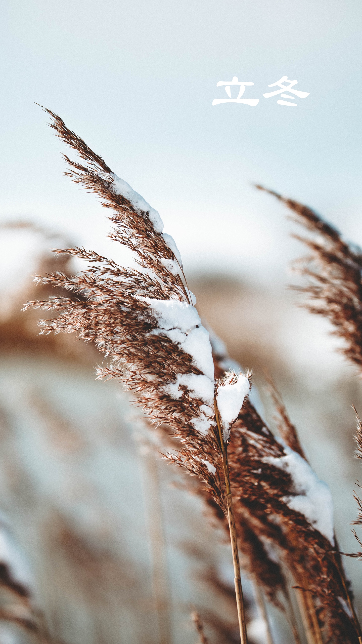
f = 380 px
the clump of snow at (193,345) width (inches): 1.3
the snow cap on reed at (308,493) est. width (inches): 1.2
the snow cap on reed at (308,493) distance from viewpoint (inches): 10.6
